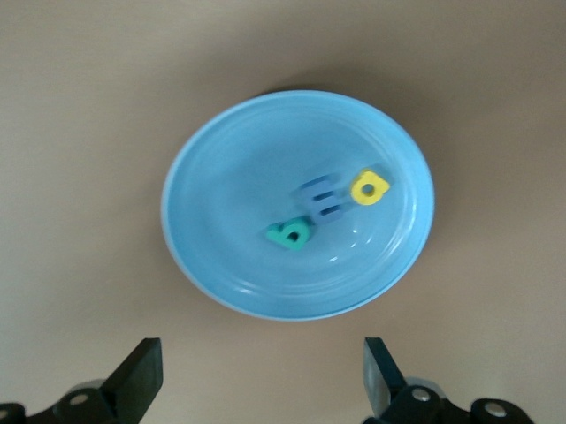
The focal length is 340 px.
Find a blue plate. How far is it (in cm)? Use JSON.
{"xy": [221, 194], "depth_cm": 25.8}
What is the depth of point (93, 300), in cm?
31.8
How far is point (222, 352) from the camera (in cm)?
36.1
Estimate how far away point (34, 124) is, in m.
0.232
